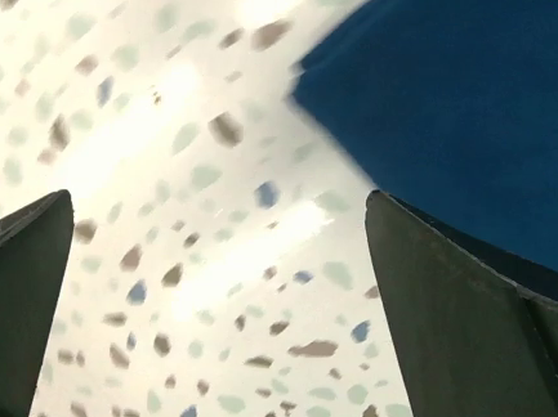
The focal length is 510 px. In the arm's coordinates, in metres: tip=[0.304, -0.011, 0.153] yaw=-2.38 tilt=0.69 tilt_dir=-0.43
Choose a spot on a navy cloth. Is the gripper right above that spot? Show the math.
Navy cloth: at (468, 88)
Where the gripper would land: (296, 116)
Offset right in the picture ≈ 0.087 m
Offset up in the picture ≈ 0.020 m
Picture right, in the arm's axes = (cos(yaw), sin(yaw)) = (cos(-2.38), sin(-2.38)) = (-0.724, -0.690)
Picture up, in the arm's axes = (-sin(yaw), cos(yaw)) = (0.690, -0.724)
Move = offset right × picture right + offset up × picture up = 0.087 × (-0.724, -0.690) + 0.020 × (0.690, -0.724) = (-0.049, -0.075) m
New position = tip + move = (0.304, -0.011) + (-0.049, -0.075) = (0.255, -0.086) m
Distance to move = √((-0.049)² + (-0.075)²) = 0.090 m
Lined up (within 0.02 m)? 0.090 ≥ 0.02, so no
